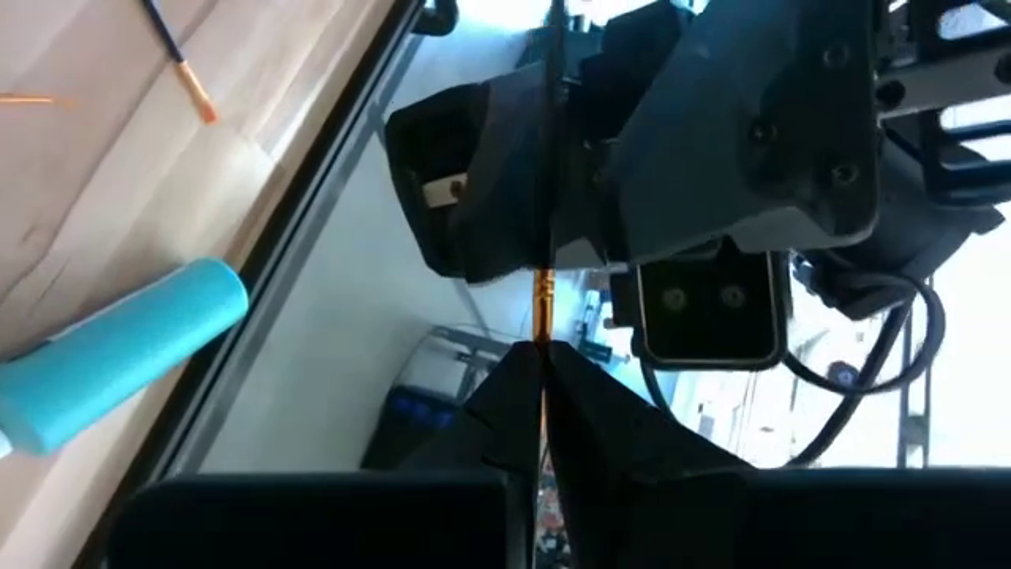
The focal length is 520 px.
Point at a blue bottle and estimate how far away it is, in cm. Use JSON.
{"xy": [68, 380], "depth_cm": 25.5}
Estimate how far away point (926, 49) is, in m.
0.117
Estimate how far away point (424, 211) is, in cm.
18.4
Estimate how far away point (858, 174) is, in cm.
10.9
